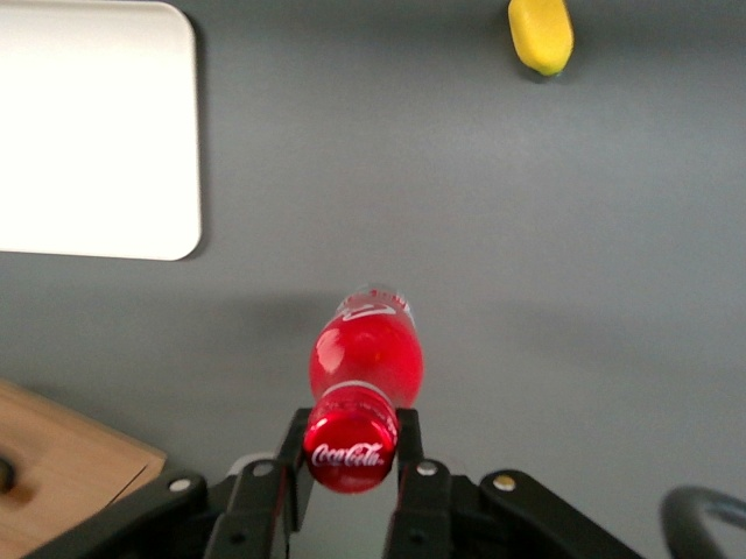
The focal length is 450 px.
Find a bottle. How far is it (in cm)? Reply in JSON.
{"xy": [366, 366], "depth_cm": 17.0}
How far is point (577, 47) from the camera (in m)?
0.425
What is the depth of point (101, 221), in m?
0.478
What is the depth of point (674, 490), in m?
0.517
